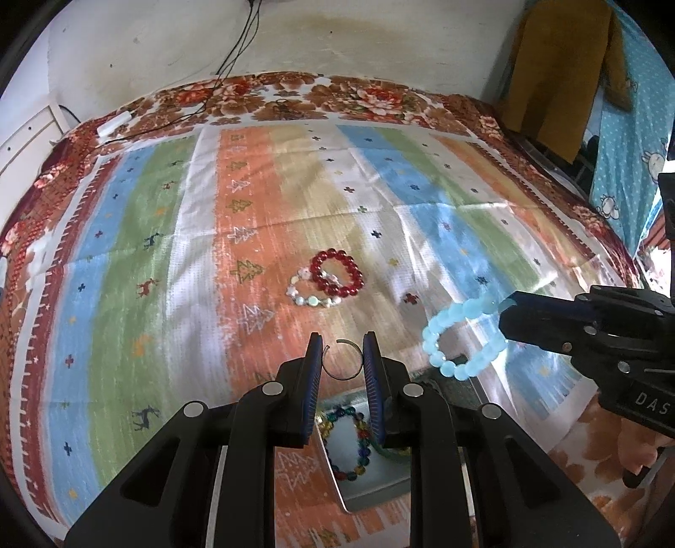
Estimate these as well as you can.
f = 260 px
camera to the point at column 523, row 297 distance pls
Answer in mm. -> Its depth is about 112 millimeters.
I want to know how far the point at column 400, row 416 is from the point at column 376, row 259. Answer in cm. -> They're about 29.1 centimeters apart.
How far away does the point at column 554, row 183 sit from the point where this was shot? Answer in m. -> Somewhere near 0.732 meters.
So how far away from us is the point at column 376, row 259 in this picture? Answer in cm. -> The point at column 376, row 259 sits about 35.0 centimeters away.
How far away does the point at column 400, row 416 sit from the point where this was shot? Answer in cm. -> Approximately 6.9 centimeters.
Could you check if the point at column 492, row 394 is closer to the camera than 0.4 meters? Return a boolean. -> True
